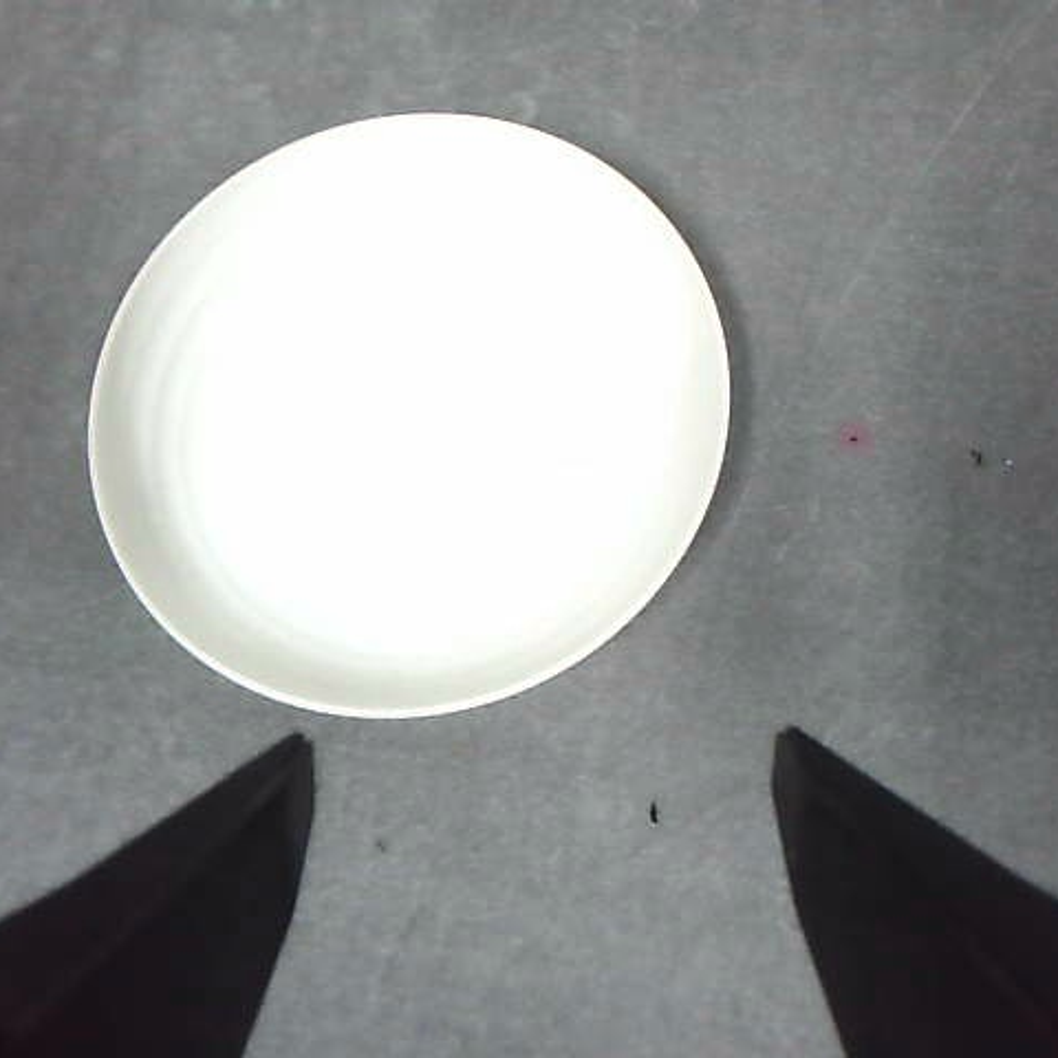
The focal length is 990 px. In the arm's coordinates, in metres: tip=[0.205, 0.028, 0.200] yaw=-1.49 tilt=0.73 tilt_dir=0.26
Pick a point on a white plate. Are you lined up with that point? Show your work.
White plate: at (413, 386)
Spot straight below the gripper: (634, 837)
Error right in the picture ≈ -0.070 m
Error up in the picture ≈ 0.144 m
Picture right, in the arm's axes = (cos(yaw), sin(yaw)) = (cos(-1.49), sin(-1.49)) = (0.081, -0.997)
Picture up, in the arm's axes = (-sin(yaw), cos(yaw)) = (0.997, 0.081)
Move = error right × picture right + error up × picture up = -0.070 × (0.081, -0.997) + 0.144 × (0.997, 0.081) = (0.138, 0.081) m
Target = tip + move = (0.205, 0.028) + (0.138, 0.081) = (0.343, 0.109) m
Length of the move = √(0.138² + 0.081²) = 0.160 m
Lined up (within 0.02 m)? 0.160 ≥ 0.02, so no
